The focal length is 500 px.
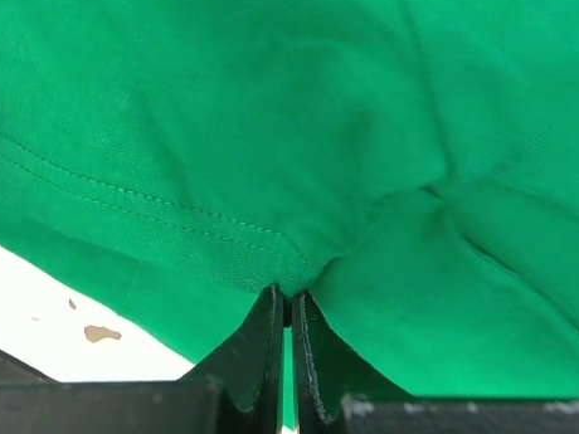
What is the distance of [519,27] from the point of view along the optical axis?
0.321 ft

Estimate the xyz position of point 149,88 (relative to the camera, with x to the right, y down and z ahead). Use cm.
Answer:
(-3.7, -3.3, 13.1)

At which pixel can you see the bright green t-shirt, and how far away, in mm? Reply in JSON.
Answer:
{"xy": [409, 120], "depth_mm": 111}

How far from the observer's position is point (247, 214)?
0.465 ft

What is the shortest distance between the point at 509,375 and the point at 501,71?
100 millimetres

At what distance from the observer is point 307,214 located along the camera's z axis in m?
0.135

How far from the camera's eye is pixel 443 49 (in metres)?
0.103

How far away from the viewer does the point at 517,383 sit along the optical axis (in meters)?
0.156

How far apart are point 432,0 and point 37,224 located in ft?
0.484

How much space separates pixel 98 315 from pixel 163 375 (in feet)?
0.126

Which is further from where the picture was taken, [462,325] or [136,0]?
[462,325]

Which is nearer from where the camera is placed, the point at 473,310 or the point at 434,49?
the point at 434,49

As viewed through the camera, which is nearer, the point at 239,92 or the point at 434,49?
the point at 434,49

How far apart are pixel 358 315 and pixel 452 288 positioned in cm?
3.1

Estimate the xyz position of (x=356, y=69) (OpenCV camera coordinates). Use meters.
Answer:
(0.015, -0.032, 0.111)

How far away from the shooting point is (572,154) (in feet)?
0.356

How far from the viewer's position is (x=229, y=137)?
0.433ft

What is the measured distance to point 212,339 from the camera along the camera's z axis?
183mm
